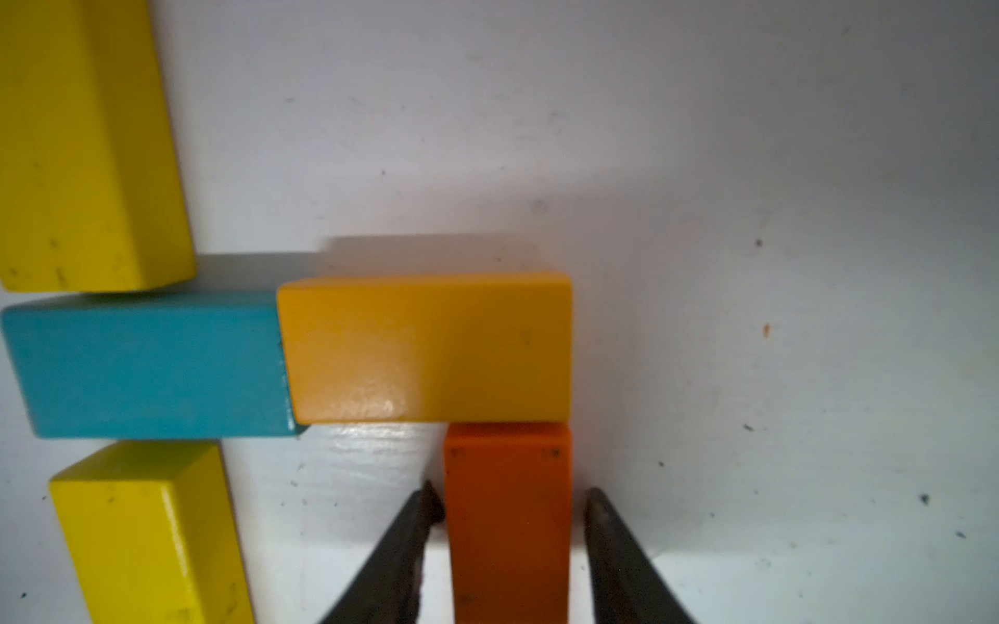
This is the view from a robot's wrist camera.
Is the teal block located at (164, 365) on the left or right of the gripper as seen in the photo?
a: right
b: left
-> b
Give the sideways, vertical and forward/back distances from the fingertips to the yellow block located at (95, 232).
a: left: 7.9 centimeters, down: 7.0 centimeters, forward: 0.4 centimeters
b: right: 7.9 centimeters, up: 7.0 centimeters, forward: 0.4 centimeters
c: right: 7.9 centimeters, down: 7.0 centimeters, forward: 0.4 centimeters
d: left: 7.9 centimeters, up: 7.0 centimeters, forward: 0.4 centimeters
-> d
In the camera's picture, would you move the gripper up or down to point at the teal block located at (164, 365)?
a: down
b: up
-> b
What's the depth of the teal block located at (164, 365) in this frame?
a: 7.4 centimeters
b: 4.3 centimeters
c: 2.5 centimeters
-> a
